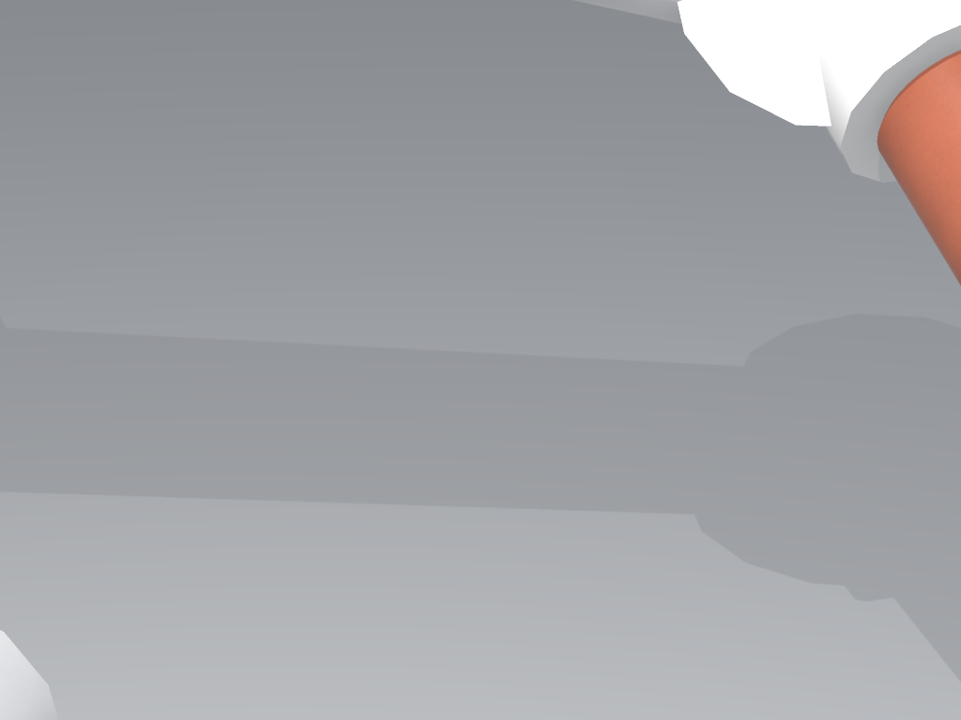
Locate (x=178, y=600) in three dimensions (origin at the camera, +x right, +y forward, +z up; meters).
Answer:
(-0.145, 1.366, -0.115)

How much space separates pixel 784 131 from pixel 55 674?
1173mm

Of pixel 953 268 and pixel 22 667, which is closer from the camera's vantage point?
pixel 953 268

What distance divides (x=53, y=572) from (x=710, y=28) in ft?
2.087

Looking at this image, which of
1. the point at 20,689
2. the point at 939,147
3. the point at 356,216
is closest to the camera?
the point at 939,147

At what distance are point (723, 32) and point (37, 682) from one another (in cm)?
30.4

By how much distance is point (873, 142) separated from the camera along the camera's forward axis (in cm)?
87.5

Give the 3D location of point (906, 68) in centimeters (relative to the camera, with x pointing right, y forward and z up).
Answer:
(12.7, 84.8, 8.7)

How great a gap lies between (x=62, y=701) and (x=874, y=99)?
1.808 ft

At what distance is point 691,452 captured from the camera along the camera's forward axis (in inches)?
61.65

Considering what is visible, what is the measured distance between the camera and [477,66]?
2587 millimetres

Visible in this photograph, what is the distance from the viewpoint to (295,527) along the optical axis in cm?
146.0

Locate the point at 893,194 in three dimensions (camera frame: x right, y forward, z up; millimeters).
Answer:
(307, 2117, 123)

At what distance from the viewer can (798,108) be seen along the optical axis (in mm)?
871

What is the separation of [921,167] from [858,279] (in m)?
1.056

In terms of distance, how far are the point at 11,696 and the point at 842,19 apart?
0.337 meters

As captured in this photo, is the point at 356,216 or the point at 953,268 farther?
the point at 356,216

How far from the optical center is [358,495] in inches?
59.23

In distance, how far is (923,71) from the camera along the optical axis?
851mm

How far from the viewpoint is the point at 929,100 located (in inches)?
33.29

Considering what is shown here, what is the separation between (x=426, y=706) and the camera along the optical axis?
1.247 metres

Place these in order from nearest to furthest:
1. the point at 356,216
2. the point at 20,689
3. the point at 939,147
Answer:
the point at 939,147, the point at 20,689, the point at 356,216
